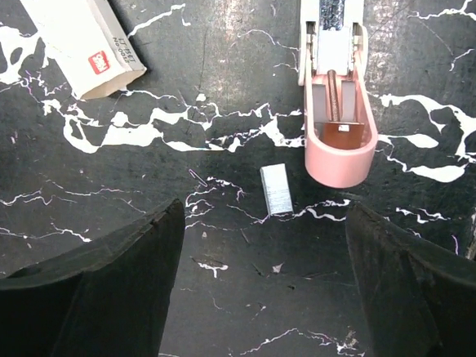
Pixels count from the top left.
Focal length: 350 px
- the stapler approach depth from the gripper tips: 5.0 cm
- L/R of the stapler w.r.t. gripper: right
